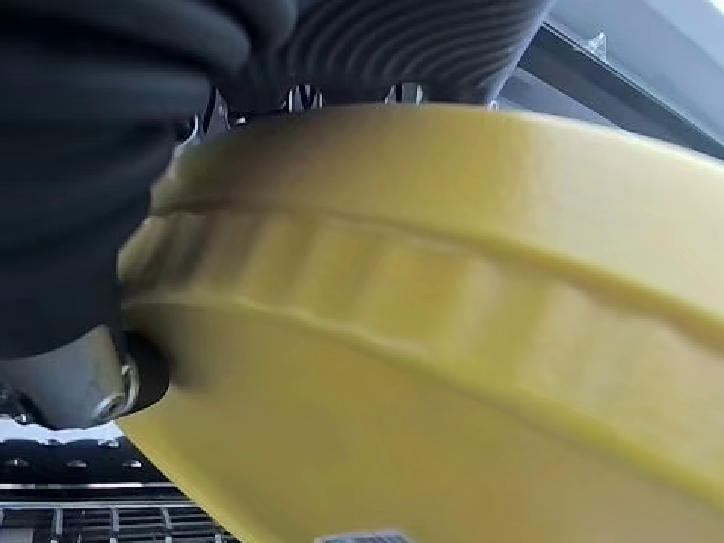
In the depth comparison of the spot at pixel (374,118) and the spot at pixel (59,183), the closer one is the spot at pixel (59,183).
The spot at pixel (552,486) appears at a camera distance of 7.2 centimetres.
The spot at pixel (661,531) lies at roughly 6.8 centimetres from the camera.
